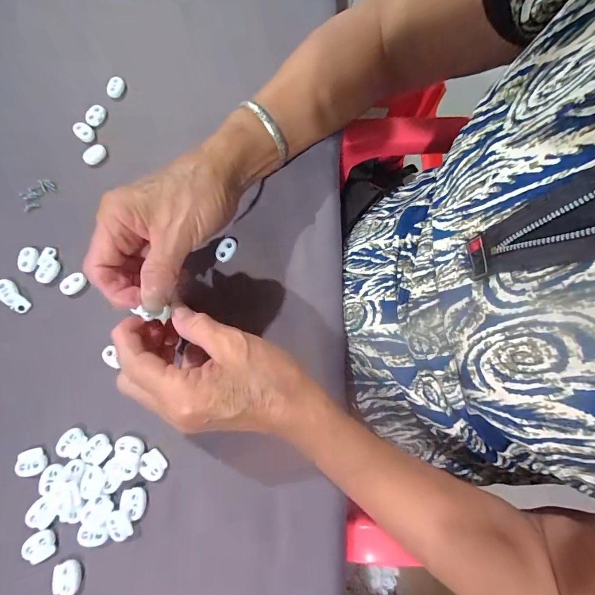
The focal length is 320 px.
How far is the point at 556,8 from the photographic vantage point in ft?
0.60

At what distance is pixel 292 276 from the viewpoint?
295mm

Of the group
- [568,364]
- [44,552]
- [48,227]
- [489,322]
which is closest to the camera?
[568,364]

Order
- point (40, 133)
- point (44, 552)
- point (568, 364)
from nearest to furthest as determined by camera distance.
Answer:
point (568, 364), point (44, 552), point (40, 133)

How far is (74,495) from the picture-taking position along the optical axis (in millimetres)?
239

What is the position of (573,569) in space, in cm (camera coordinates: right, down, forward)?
(16.6, 16.4, 19.1)

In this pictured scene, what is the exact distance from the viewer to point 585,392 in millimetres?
149

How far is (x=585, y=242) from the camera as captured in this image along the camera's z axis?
5.87 inches

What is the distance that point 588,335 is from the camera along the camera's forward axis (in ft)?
0.48

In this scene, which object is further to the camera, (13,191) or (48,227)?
(48,227)

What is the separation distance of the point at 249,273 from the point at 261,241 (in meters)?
0.04

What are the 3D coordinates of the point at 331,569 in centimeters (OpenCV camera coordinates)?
(6.1, 48.8, 56.8)

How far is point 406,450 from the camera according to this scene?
0.978ft

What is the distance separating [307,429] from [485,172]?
0.20 m

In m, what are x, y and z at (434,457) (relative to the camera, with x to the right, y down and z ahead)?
(0.129, 0.151, 0.298)

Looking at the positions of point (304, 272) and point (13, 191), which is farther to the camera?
point (13, 191)

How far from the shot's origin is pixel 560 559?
19.7 cm

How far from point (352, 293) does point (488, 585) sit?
22.2 cm

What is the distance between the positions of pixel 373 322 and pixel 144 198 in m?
0.20

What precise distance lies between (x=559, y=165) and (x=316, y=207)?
186 millimetres

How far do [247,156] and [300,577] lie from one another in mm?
697

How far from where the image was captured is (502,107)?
20.9cm
